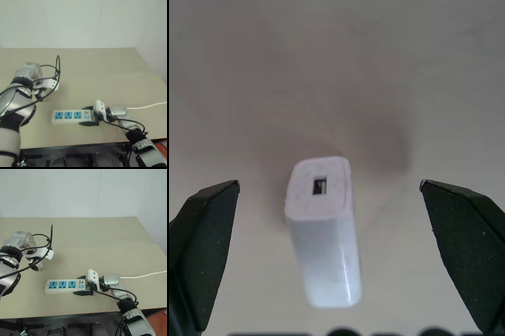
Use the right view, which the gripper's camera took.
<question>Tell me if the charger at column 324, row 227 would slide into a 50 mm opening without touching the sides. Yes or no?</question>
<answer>Yes</answer>
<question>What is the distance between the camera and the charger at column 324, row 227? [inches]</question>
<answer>3.7</answer>
